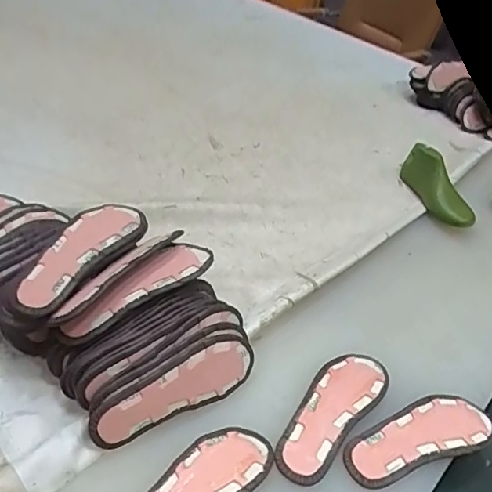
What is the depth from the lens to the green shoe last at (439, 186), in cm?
84.9
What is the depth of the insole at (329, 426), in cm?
54.0
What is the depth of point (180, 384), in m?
0.504
